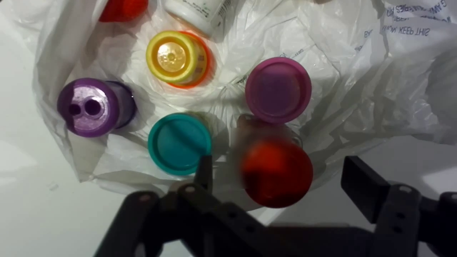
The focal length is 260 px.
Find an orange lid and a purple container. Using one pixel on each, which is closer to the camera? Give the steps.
Orange lid: pixel (276, 166), depth: about 15.6 cm
Purple container: pixel (95, 102), depth: about 19.5 cm
Comparison: 15.6 < 19.5
Answer: orange lid
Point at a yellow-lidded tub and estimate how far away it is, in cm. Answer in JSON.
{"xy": [178, 54], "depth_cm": 19.3}
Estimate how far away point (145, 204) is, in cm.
10.5
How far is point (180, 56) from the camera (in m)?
0.193
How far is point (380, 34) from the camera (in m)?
0.220
